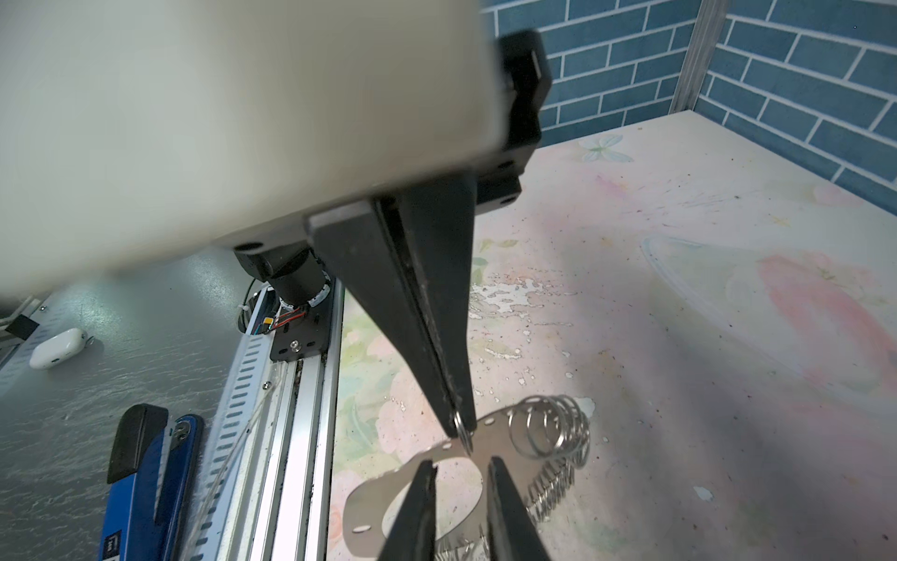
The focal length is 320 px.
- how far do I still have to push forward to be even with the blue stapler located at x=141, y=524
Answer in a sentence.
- The forward distance from the fingertips along the gripper's pointing direction to the blue stapler located at x=141, y=524 is 9.0 cm.
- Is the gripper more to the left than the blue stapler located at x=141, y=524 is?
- nope
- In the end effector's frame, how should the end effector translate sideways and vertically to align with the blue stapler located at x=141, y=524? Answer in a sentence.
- The alignment correction needed for the blue stapler located at x=141, y=524 in the gripper's own frame is 26.4 cm left and 19.3 cm down.
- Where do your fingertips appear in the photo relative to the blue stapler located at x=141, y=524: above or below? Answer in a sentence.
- In the photo, the fingertips are above the blue stapler located at x=141, y=524.
